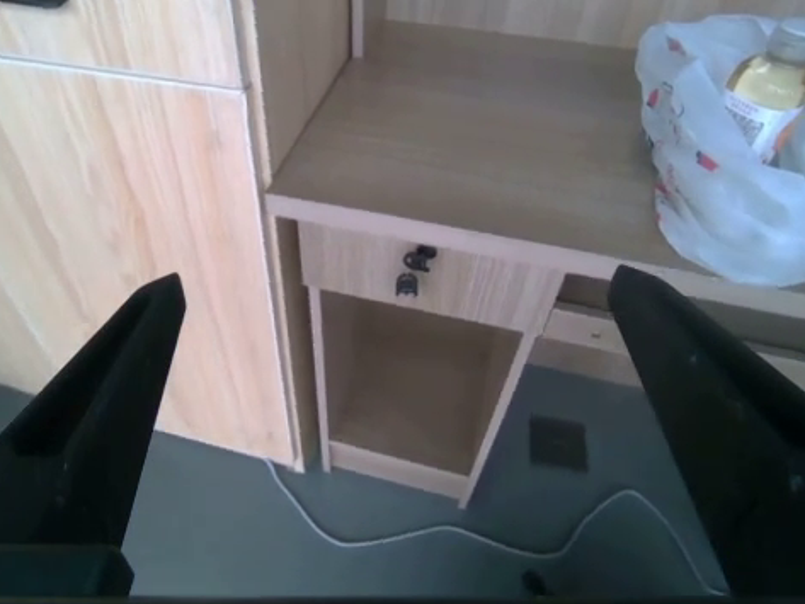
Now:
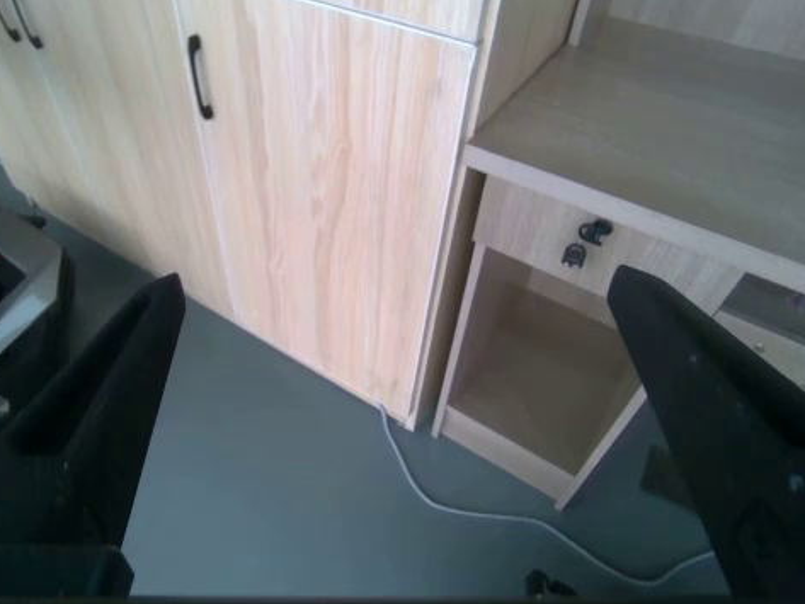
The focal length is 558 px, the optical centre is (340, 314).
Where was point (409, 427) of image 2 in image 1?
[299, 470]
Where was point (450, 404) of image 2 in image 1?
[332, 438]
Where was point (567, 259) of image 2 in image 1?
[401, 289]
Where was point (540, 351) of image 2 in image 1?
[408, 356]
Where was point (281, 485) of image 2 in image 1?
[177, 578]
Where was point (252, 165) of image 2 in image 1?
[42, 250]
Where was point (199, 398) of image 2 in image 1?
hidden
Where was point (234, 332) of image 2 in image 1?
hidden
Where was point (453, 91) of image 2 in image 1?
[234, 142]
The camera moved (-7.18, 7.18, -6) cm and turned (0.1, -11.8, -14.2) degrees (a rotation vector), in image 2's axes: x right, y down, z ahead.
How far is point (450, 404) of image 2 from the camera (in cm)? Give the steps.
Same point in image 1: (332, 438)
Lens distortion: small
With the camera's turn undone = (332, 438) rotated by (-0.1, 11.8, 14.2) degrees = (416, 449)
Shift in y = 449 - 404 = 45 px
Pixels from centre = 449 - 314 = 135 px
Depth = (focal length * move down - pixels from centre * move ahead) / shift = (558 * 7.18 - 135 * (-6)) / 45 = (4006.44 - (-810)) / 45 = 4816.44 / 45 = 107.0 cm
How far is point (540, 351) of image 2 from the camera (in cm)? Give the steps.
Same point in image 1: (408, 356)
Lens distortion: small
With the camera's turn undone = (408, 356) rotated by (-0.1, 11.8, 14.2) degrees = (515, 390)
Shift in y = 390 - 351 = 39 px
Pixels from centre = 390 - 314 = 76 px
Depth = (focal length * move down - pixels from centre * move ahead) / shift = (558 * 7.18 - 76 * (-6)) / 39 = (4006.44 - (-456)) / 39 = 4462.44 / 39 = 114.4 cm
